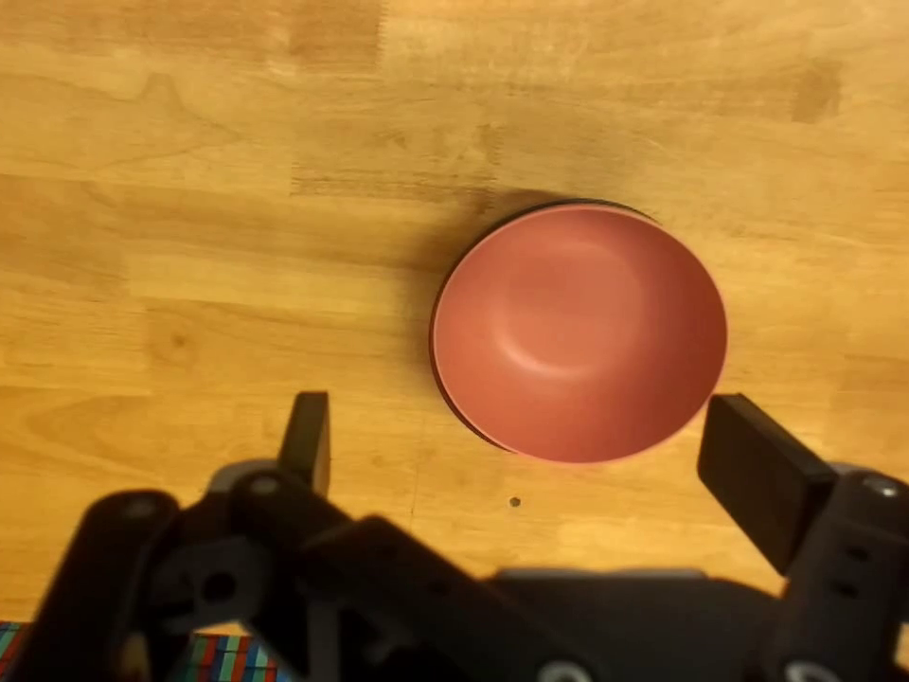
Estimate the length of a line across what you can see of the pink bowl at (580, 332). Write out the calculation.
Actual size ≈ 19.2 cm
Edge pixels: (430, 332), (727, 332)
Size in the image = 727 − 430 = 297 px
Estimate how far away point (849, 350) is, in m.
0.51
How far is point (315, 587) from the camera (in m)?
0.09
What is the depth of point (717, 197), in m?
0.47
